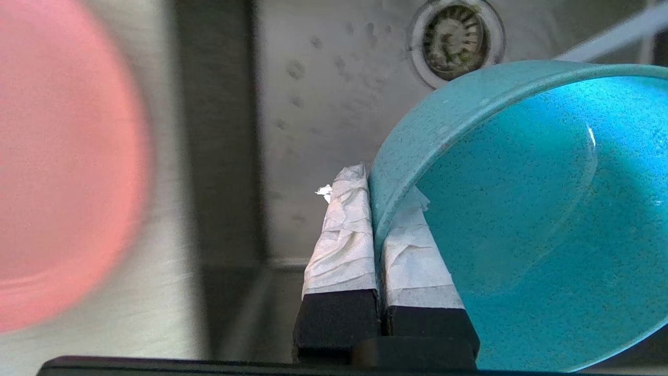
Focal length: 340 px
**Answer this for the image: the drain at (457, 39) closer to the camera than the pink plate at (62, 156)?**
No.

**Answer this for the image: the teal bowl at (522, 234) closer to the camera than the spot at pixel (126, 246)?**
Yes.

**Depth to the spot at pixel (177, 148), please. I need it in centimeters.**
I'd say 20.5 cm.

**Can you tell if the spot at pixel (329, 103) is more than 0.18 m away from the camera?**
Yes.

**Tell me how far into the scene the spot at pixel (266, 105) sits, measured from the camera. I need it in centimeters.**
I'd say 40.4 cm.

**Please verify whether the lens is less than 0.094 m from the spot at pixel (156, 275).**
No.

